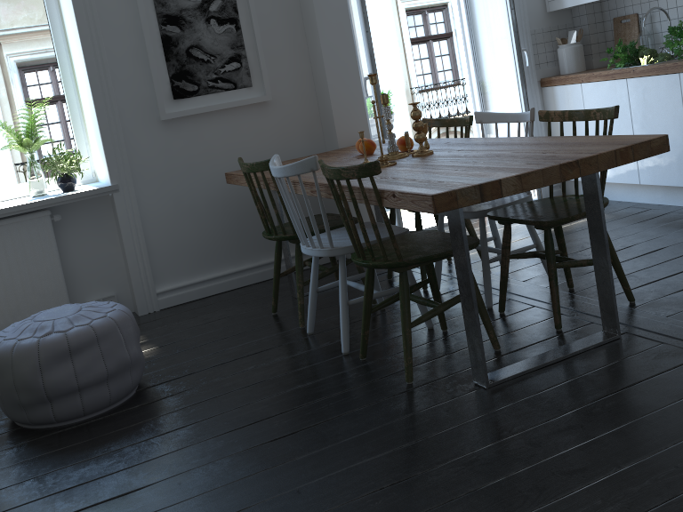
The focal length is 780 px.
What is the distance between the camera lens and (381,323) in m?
3.63

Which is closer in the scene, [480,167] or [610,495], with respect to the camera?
[610,495]

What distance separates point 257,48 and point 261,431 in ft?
8.62

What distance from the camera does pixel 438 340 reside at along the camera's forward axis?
3.29 m

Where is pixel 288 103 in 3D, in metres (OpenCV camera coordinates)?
(-0.33, -0.94, 4.75)

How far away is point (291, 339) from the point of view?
3.62 m

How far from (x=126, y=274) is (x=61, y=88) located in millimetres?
1203

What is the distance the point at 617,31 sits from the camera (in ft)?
17.8

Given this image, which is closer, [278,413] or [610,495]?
[610,495]

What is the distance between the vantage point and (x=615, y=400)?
8.21 feet

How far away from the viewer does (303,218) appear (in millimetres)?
3281

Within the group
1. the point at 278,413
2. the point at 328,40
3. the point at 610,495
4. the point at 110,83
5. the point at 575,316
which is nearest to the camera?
the point at 610,495

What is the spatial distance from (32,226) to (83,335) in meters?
1.45

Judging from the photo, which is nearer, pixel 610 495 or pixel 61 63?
pixel 610 495

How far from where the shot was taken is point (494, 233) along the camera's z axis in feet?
13.1

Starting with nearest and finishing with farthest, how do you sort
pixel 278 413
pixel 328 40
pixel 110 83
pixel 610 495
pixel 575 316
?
pixel 610 495 < pixel 278 413 < pixel 575 316 < pixel 110 83 < pixel 328 40

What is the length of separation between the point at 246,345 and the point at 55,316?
2.86ft

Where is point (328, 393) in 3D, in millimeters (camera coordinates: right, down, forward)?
(-49, 502, 2939)

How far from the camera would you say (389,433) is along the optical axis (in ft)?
8.34

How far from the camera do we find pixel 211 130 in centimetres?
456

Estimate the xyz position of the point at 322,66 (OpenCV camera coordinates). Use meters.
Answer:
(-0.11, -1.14, 4.63)

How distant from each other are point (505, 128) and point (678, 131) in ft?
37.9

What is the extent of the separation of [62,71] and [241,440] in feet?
9.57
